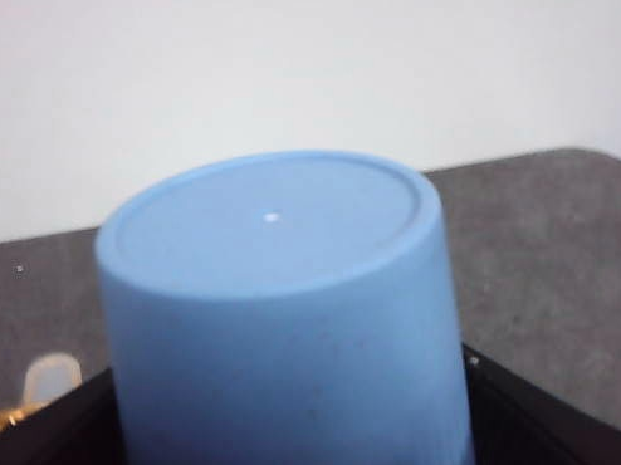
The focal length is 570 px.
[request] distance camera the inverted cup @ [280, 337]
Use m.
[reply] 0.075 meters
[request] Next: the spot at pixel [13, 206] or the spot at pixel [205, 430], which is closer to the camera?
[reply] the spot at pixel [205, 430]
[request] how far is the spot at pixel [335, 19] from the inverted cup @ [280, 337] in real life
Use m.
[reply] 0.554 meters
[request] Check if the spot at pixel [218, 186] is closer to camera than the spot at pixel [553, 264]. (yes/no)
[reply] yes
